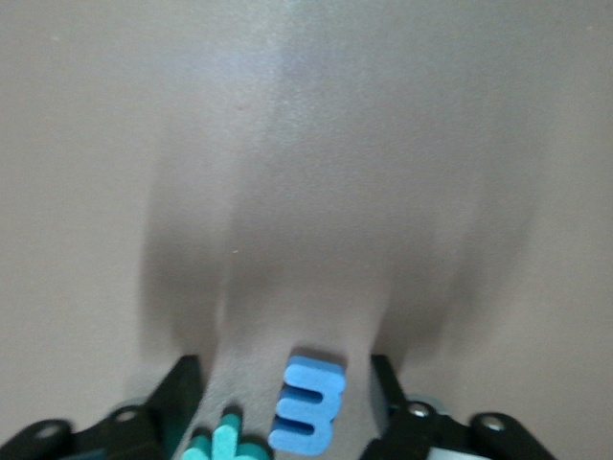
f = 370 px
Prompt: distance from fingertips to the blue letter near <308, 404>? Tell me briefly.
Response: 2.3 cm from the fingertips.

